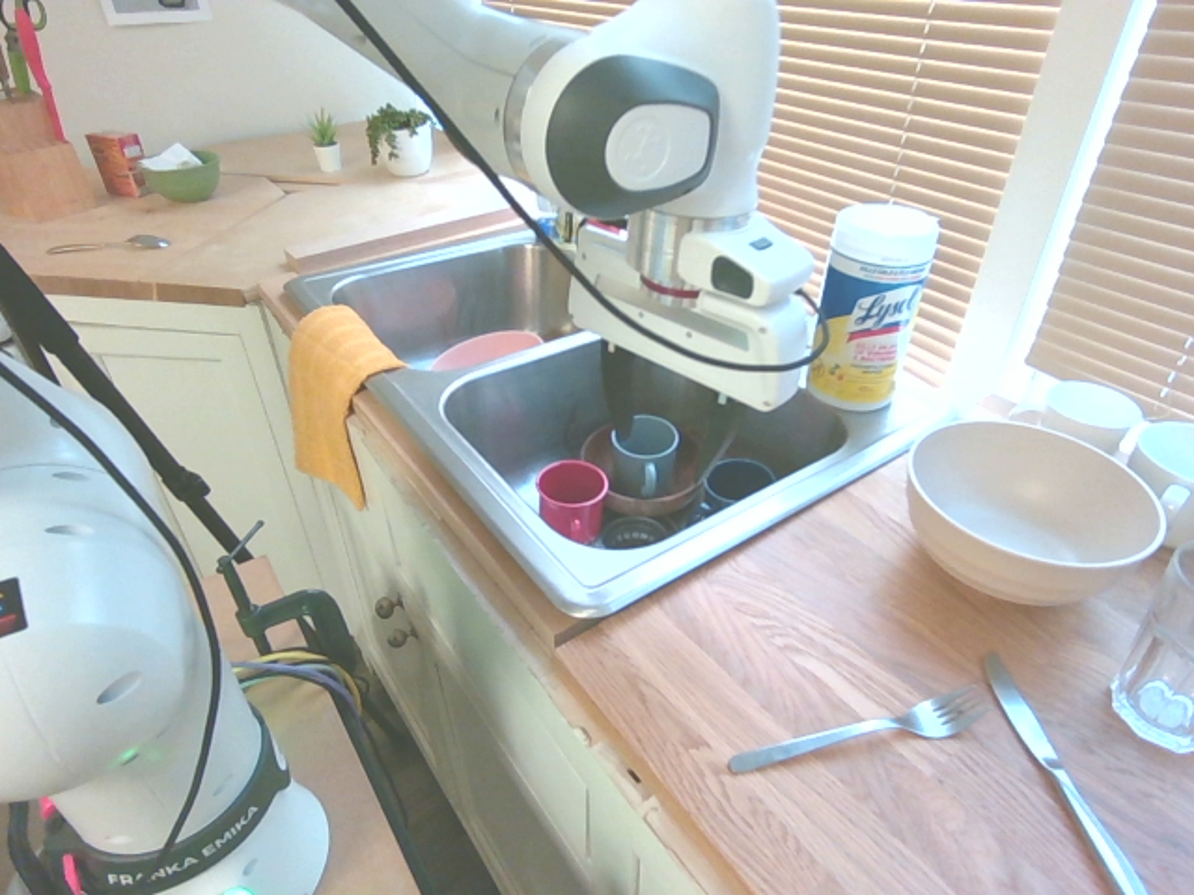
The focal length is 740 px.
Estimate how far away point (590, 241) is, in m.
0.55
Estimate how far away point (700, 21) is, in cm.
38.9
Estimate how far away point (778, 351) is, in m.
0.47
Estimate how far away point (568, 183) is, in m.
0.39
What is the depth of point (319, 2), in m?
0.38
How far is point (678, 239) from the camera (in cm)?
46.3
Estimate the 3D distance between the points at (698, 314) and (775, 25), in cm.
17.5
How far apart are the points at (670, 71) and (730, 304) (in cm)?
14.8
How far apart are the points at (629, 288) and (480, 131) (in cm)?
15.8
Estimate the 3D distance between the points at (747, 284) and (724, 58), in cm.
12.5
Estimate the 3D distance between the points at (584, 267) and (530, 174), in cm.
15.3
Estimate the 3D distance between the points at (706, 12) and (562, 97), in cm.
9.7
